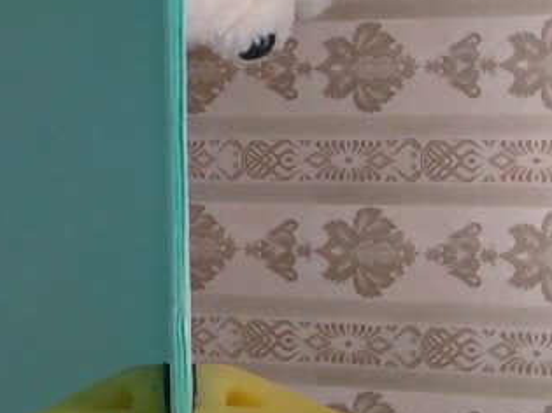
Which is nearer in depth, point x=219, y=98 or point x=247, y=56?
[A] point x=247, y=56 [B] point x=219, y=98
[A] point x=247, y=56
When you look at this picture and think about how far things are from the camera, which would you say is nearer, point x=232, y=6 or point x=507, y=160?
[A] point x=232, y=6 [B] point x=507, y=160
[A] point x=232, y=6
Can you tell how far point x=232, y=100 is from the camera?
[A] 21.3 in [B] 12.3 in
[A] 21.3 in
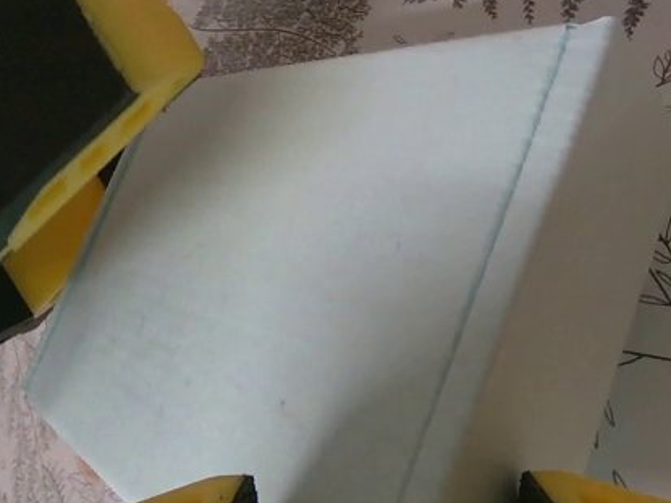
Which is nearer in depth, point x=207, y=301 or point x=456, y=293?
[A] point x=207, y=301 [B] point x=456, y=293
[B] point x=456, y=293
When you look at this picture and think about how far things are from the camera, which would you say is nearer, point x=424, y=471 or point x=65, y=13?
[A] point x=65, y=13 [B] point x=424, y=471
[B] point x=424, y=471
Can you tell how far point x=497, y=482 is from the camera?
[A] 1.8 in [B] 13.4 in [C] 3.5 in [D] 6.9 in
[C] 3.5 in
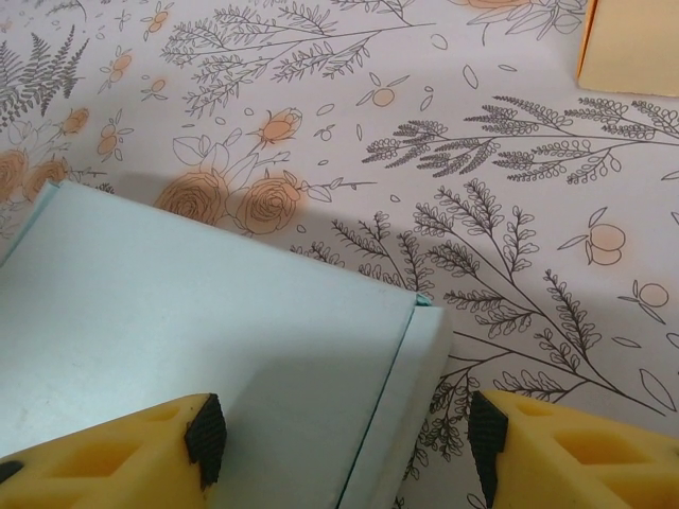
Which is nearer in depth, point x=418, y=303 or point x=445, y=89?
[A] point x=418, y=303 [B] point x=445, y=89
[A] point x=418, y=303
When you look at this picture and think about how far things are from the camera, which would you say is nearer, point x=540, y=489 or point x=614, y=357?
[A] point x=614, y=357 [B] point x=540, y=489
[B] point x=540, y=489
Can you tell how far point x=375, y=224 is from the camera?
[A] 1.5 in [B] 6.0 in [C] 3.0 in [D] 12.0 in
[B] 6.0 in
